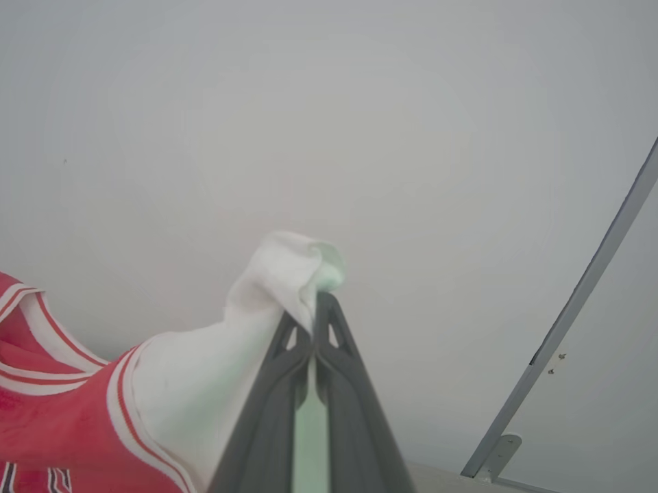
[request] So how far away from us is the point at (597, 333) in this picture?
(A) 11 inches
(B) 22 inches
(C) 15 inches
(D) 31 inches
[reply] B
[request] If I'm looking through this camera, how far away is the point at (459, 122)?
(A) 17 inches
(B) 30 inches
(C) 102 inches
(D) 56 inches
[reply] A
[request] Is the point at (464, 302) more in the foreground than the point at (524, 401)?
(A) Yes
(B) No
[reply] A
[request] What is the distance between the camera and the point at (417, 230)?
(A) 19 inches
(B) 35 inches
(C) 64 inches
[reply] A
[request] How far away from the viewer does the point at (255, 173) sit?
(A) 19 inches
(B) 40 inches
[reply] A
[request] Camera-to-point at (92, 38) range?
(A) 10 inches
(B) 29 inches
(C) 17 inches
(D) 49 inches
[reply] C
